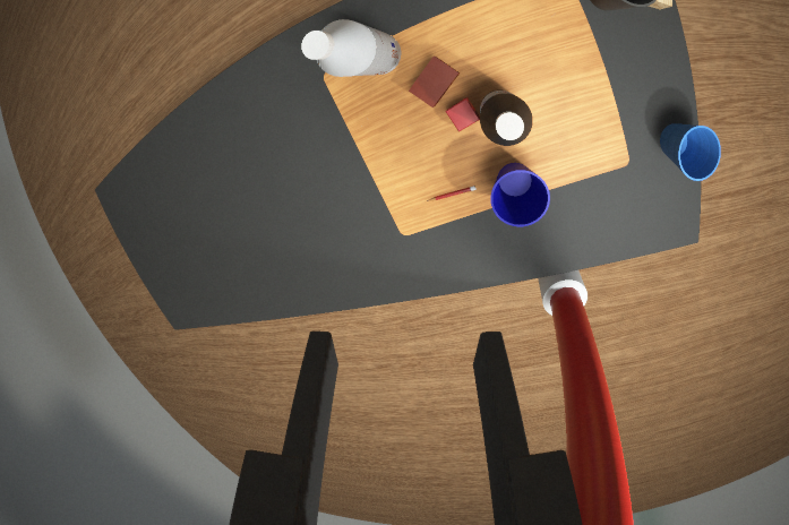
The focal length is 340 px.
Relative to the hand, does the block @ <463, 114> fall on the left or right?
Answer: Right.
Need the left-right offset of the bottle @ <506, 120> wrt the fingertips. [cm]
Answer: Right: 10.5 cm.
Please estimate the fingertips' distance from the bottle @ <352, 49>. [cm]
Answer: 31.6 cm.
